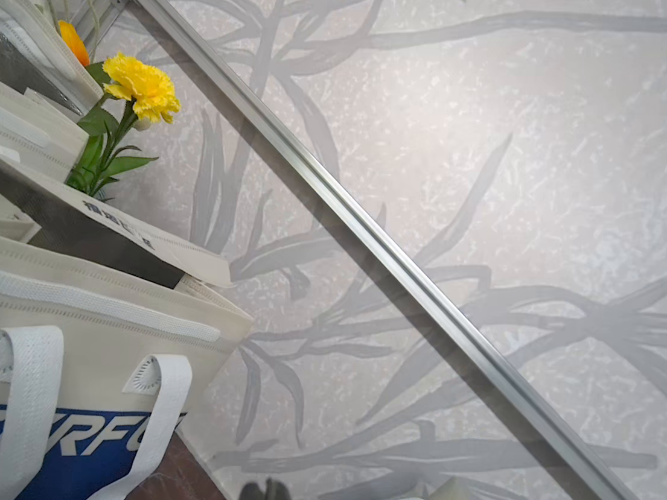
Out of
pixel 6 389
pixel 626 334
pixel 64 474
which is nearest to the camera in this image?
pixel 6 389

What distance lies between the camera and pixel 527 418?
523mm

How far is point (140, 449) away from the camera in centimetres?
25.2

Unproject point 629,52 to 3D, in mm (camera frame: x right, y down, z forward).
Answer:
(342, -218, 567)

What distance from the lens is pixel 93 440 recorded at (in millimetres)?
226

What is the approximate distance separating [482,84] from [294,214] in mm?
290

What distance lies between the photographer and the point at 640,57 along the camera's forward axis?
566 mm

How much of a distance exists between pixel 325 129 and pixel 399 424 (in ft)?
1.303

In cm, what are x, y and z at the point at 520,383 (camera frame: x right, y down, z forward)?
(21.5, 14.9, 52.7)

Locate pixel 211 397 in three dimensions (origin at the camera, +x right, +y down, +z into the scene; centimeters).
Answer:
(-18.9, 21.1, 59.2)

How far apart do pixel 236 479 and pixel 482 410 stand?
35.7 centimetres

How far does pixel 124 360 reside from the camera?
22.1 cm

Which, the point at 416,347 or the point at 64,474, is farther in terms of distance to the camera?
the point at 416,347

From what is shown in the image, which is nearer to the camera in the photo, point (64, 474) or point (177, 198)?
point (64, 474)

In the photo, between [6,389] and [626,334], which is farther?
[626,334]

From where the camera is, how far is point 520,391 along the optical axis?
53.0cm

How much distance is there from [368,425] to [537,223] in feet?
1.087

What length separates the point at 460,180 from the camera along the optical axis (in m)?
0.579

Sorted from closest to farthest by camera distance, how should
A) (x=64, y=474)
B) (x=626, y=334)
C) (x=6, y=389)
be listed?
(x=6, y=389) < (x=64, y=474) < (x=626, y=334)

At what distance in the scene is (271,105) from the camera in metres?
0.598

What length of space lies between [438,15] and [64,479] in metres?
0.630

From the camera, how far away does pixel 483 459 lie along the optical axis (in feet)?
1.863

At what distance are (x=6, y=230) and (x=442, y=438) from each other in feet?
1.831
